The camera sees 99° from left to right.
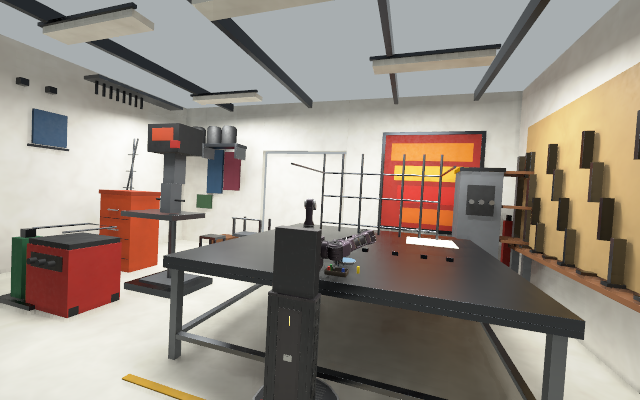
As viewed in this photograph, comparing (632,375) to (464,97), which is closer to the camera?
(632,375)

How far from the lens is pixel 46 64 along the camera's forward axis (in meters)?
4.496

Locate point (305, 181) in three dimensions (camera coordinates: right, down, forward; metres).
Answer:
(-0.341, -0.436, 6.500)

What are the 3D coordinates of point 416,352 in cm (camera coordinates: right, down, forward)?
(91.6, 144.7, 262.0)

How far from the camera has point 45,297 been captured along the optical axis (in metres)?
3.011

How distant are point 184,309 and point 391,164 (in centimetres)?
441.8

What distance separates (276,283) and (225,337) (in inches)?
66.53

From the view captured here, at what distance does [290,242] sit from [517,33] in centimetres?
343.5

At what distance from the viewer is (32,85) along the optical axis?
4347mm

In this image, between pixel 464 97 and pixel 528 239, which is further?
pixel 464 97

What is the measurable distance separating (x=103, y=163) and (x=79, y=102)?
3.722 feet

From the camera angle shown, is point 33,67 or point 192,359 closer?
point 192,359

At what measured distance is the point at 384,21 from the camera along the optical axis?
2.874m

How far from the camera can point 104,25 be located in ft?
9.998

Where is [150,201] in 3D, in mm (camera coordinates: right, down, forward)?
(-2934, 26, 4778)

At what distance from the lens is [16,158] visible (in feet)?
13.848

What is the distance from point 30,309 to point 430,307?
162.24 inches

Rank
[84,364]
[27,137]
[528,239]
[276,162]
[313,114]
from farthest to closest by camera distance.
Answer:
[276,162], [313,114], [27,137], [528,239], [84,364]

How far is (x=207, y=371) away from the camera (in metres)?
2.193

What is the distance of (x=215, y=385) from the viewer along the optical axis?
2.043 m

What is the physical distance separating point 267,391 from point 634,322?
300.7 cm

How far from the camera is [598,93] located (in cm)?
262.2

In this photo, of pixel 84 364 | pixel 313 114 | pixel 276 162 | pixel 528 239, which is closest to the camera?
pixel 84 364
